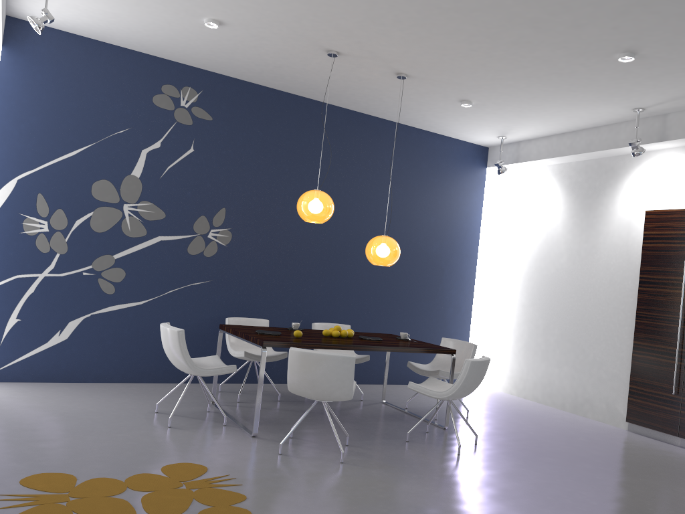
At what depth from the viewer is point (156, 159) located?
6.39 metres

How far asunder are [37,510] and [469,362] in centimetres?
328

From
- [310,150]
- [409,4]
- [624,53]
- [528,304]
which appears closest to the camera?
[409,4]

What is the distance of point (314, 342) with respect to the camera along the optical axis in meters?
5.13

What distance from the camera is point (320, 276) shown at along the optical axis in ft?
24.3

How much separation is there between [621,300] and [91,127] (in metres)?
6.18

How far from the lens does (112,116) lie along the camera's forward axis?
6156 millimetres

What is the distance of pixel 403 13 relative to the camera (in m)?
4.70

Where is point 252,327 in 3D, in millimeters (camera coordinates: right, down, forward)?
(-878, 689, 5791)

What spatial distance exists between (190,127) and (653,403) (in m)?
5.88

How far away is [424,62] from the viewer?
5.69 meters

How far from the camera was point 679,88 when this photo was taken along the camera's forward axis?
18.5 feet

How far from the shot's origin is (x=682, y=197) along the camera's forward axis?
21.2ft

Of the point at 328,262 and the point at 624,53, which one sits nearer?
the point at 624,53

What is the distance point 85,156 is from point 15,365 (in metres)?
2.17

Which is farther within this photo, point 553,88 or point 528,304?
point 528,304

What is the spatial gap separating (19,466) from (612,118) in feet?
21.6

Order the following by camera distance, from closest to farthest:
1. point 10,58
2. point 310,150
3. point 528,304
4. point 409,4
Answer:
1. point 409,4
2. point 10,58
3. point 310,150
4. point 528,304

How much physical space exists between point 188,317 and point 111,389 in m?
1.11

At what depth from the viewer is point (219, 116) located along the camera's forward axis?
672 centimetres

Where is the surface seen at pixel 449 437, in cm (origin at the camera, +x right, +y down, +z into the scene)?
(100, 167, 551)

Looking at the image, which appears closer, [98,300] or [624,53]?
[624,53]

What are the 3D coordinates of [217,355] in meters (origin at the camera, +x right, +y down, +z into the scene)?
(-1.16, 0.91, 5.50)
